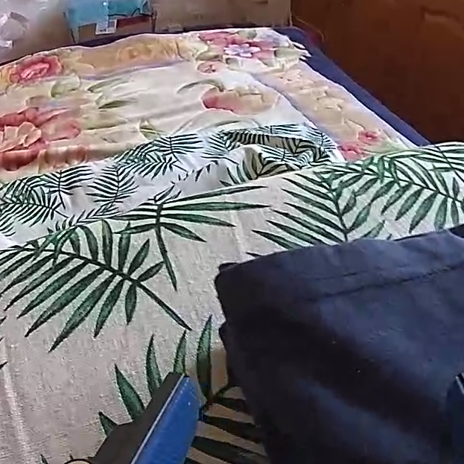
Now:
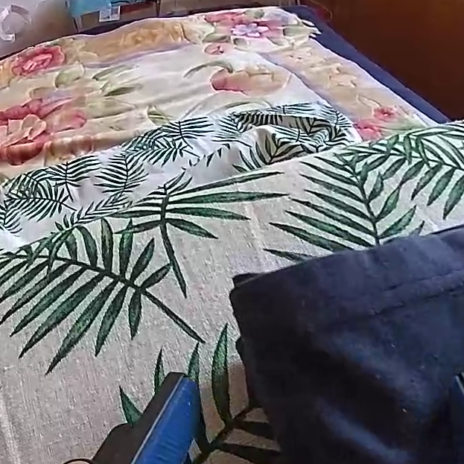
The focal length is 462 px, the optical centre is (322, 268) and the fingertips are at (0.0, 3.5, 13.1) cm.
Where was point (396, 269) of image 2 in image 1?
[356, 261]
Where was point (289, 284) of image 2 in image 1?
[265, 271]
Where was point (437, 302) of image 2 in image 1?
[393, 291]
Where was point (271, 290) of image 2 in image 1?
[250, 275]
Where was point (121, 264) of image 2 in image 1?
[120, 260]
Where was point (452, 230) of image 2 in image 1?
[411, 238]
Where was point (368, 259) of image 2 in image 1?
[331, 252]
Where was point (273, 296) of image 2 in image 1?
[252, 281]
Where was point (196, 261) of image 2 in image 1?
[186, 260]
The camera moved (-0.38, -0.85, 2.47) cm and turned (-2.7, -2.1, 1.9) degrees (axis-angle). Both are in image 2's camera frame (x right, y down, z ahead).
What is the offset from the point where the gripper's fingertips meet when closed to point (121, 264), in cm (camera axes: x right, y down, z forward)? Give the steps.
In image 1: (120, 260)
Lens distortion: significant, but it mostly cancels in the depth
Corrected for the turn = (120, 260) rotated by (2.7, 2.1, -1.9) degrees = (139, 245)
Shift in y = 245 - 264 = -19 px
Pixels from centre = 245 - 268 = -23 px
Depth = (focal length * move down - pixels from centre * move ahead) / shift = (462 * (-0.85) - (-23) * 2.47) / (-19) = (-392.7 - (-56.81)) / (-19) = -335.89 / (-19) = 17.7 cm
Right of the camera ≈ -8.2 cm
Down from the camera ≈ -0.2 cm
From the fingertips = (right, down, depth) - fingertips = (-8.2, -0.2, 17.7) - (0.0, 3.5, 13.1) = (-8.2, -3.7, 4.6) cm
Between the fingers? no
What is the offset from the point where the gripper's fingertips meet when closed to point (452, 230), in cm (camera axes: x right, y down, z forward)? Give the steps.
In image 1: (411, 238)
Lens distortion: too large to triangulate
Depth ≈ 15.6 cm
Right of the camera = (x - centre x) * depth / focal length = (452 - 322) * 15.6 / 462 = 4.4 cm
Down from the camera = (y - centre y) * depth / focal length = (230 - 268) * 15.6 / 462 = -1.3 cm
From the fingertips = (right, down, depth) - fingertips = (4.4, -1.3, 15.6) - (0.0, 3.5, 13.1) = (4.4, -4.8, 2.5) cm
Between the fingers? no
